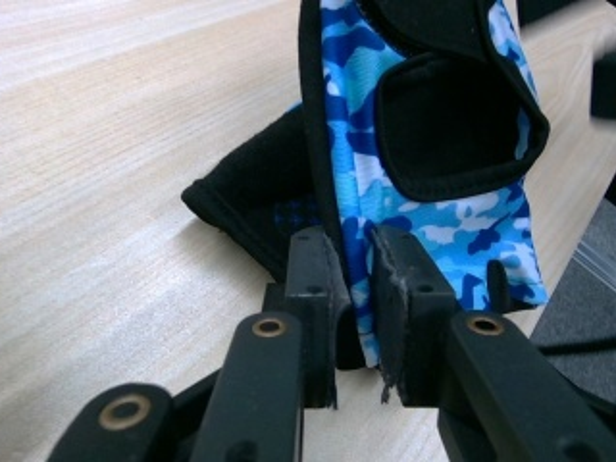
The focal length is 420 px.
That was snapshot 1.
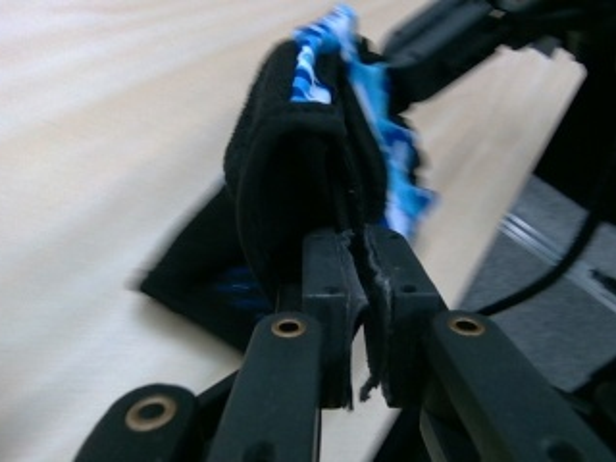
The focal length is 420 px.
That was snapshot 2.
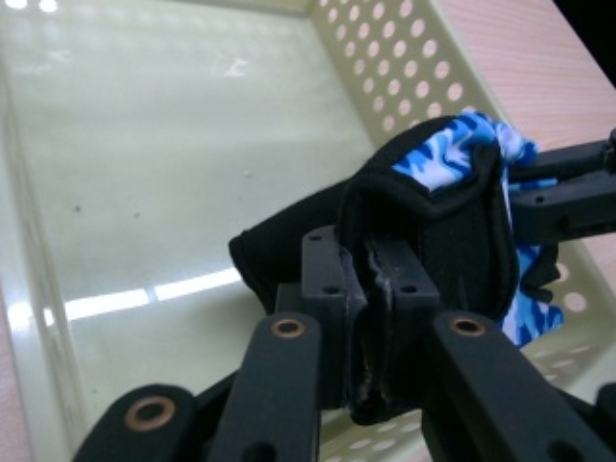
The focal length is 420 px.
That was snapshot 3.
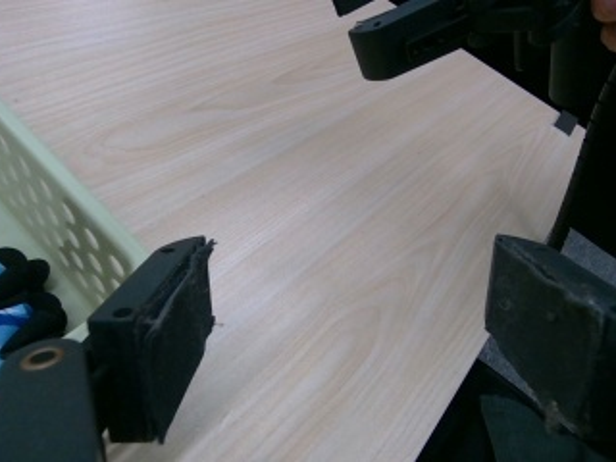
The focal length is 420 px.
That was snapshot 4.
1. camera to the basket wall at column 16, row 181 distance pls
approximately 18.4 cm
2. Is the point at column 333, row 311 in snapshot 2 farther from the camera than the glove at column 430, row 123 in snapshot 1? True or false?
false
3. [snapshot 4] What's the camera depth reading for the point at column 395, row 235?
approximately 29.0 cm
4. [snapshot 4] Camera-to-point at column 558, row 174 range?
approximately 38.6 cm
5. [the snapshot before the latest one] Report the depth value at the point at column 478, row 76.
approximately 21.1 cm
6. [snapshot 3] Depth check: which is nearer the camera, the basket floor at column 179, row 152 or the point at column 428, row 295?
the point at column 428, row 295
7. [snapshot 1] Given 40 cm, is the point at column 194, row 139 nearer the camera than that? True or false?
true
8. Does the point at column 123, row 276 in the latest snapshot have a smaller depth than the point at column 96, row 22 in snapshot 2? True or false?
true
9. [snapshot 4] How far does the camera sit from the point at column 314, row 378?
approximately 21.5 cm
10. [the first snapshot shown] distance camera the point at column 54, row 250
approximately 12.1 cm
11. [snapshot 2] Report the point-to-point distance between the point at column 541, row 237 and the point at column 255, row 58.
approximately 132.0 cm
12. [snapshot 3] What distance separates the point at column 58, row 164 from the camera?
approximately 17.8 cm
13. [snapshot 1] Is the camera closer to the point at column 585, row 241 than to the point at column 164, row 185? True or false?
false
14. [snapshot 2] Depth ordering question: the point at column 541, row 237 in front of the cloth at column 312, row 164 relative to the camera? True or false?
false
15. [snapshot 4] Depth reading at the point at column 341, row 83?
approximately 39.2 cm
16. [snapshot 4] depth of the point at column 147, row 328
approximately 7.0 cm
